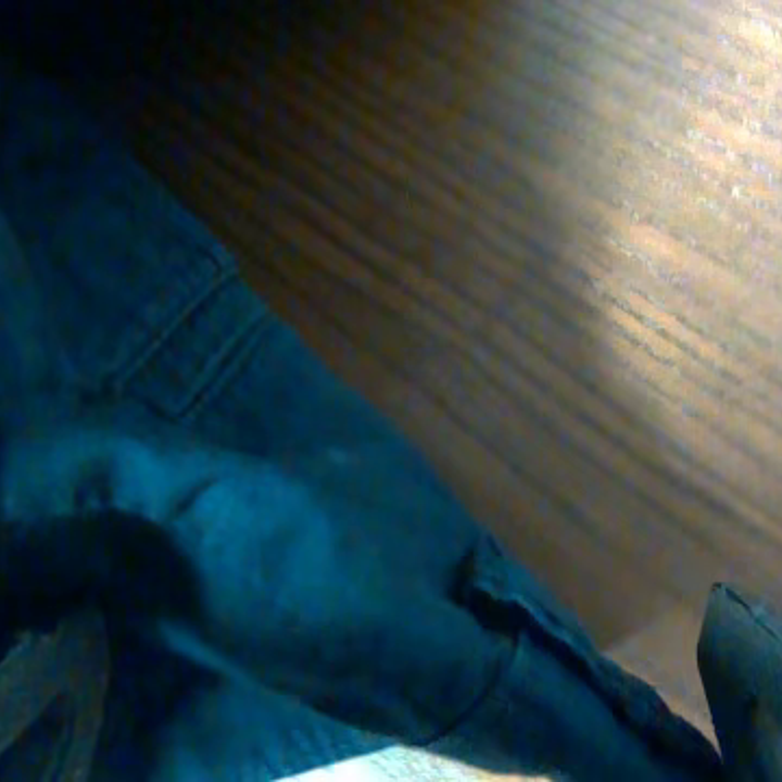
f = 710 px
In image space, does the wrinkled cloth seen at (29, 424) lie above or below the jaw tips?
Above.
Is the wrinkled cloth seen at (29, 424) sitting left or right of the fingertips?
Left.
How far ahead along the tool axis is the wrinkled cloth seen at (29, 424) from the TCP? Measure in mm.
72 millimeters.
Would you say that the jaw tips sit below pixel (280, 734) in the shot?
No.
